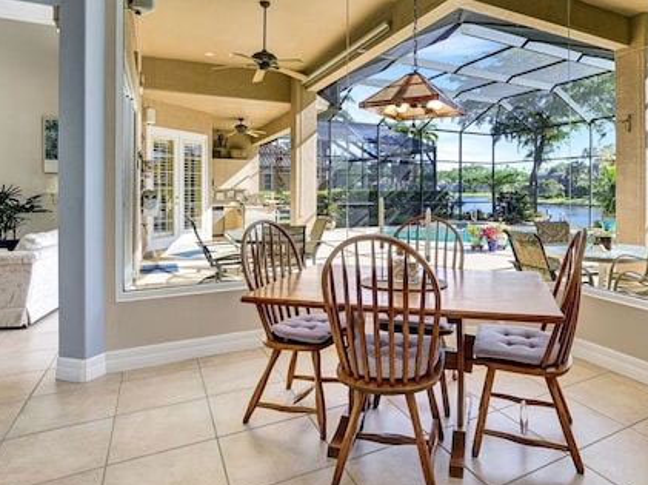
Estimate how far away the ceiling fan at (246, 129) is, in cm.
430.5
